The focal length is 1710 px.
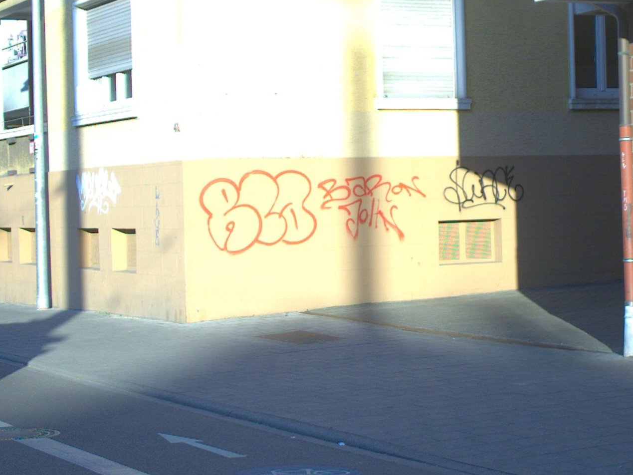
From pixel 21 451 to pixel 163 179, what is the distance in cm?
1182

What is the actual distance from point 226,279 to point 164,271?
1.39 m

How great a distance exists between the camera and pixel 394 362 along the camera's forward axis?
1650 cm

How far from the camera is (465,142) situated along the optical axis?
2365cm

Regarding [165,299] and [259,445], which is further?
[165,299]

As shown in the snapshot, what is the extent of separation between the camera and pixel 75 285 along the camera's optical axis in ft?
88.1

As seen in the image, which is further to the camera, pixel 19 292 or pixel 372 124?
pixel 19 292

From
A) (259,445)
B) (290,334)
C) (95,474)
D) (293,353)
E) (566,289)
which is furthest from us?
(566,289)

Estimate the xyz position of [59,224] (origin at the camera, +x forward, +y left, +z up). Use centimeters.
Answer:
(2685, 405, 20)

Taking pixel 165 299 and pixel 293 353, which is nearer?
pixel 293 353

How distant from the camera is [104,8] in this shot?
25.9 m

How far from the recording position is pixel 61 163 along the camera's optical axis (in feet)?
89.5

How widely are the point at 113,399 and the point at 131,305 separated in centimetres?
966

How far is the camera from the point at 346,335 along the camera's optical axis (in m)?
19.4

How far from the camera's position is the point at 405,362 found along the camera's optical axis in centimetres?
1628

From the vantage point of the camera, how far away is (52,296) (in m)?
28.1

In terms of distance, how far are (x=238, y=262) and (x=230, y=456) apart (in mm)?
11043

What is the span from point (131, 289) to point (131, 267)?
1.15 feet

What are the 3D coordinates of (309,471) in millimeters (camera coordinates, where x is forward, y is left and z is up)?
(10350, 44, -1408)

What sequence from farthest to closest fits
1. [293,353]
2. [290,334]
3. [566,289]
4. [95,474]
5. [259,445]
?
1. [566,289]
2. [290,334]
3. [293,353]
4. [259,445]
5. [95,474]

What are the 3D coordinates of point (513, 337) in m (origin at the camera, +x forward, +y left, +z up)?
(18.28, -2.10, -1.05)

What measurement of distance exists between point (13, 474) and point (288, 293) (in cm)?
1214

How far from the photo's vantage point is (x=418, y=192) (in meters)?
23.3
